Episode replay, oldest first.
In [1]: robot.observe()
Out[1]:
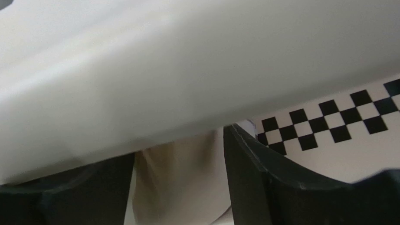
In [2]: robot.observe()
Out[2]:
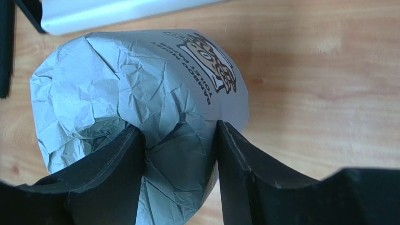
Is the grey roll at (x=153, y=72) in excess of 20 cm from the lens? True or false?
false
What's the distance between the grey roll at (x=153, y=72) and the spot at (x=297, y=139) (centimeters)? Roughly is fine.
roughly 18 cm
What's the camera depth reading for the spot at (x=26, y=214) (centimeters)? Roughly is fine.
4 cm from the camera.
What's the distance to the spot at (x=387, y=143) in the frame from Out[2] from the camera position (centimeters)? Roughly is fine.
Approximately 23 cm.
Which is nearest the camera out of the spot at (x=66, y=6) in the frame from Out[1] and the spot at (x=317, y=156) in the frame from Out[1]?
The spot at (x=66, y=6) in the frame from Out[1] sits closer.
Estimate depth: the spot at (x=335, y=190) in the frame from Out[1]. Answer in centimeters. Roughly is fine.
Its depth is about 4 cm.
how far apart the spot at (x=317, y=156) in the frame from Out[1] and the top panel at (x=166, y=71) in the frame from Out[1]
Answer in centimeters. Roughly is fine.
Estimated: 20 cm.
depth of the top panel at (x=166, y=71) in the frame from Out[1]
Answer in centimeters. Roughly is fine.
Close to 5 cm.
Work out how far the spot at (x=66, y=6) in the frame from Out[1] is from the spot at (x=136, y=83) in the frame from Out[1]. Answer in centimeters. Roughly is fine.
3 cm
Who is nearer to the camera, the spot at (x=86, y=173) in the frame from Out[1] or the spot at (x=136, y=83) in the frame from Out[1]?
That's the spot at (x=136, y=83) in the frame from Out[1].
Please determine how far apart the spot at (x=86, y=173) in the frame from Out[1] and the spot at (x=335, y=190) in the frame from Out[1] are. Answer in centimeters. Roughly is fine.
Just about 6 cm.
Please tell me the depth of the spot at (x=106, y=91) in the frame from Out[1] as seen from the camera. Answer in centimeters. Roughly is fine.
5 cm or so.
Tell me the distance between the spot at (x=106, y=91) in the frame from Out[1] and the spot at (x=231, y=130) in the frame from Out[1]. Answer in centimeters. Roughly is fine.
roughly 8 cm
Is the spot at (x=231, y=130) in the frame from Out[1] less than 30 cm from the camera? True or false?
true
